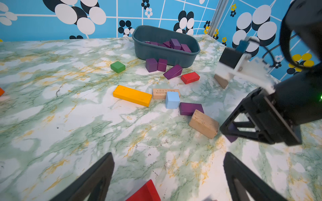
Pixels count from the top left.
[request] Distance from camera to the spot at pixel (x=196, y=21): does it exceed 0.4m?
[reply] yep
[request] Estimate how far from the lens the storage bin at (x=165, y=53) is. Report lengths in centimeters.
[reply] 39.1cm
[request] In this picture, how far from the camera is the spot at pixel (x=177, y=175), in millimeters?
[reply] 209mm
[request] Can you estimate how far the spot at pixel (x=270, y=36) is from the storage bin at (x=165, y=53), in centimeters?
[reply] 56.3cm
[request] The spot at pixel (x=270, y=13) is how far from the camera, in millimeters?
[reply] 536mm
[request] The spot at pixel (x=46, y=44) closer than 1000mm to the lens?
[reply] yep
